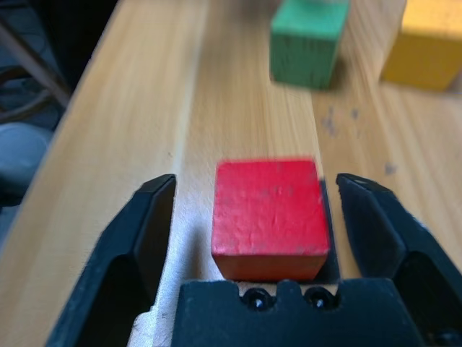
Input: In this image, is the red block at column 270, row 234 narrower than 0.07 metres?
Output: yes
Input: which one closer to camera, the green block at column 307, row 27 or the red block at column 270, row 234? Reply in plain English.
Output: Depth-wise, of the green block at column 307, row 27 and the red block at column 270, row 234, the nearer is the red block.
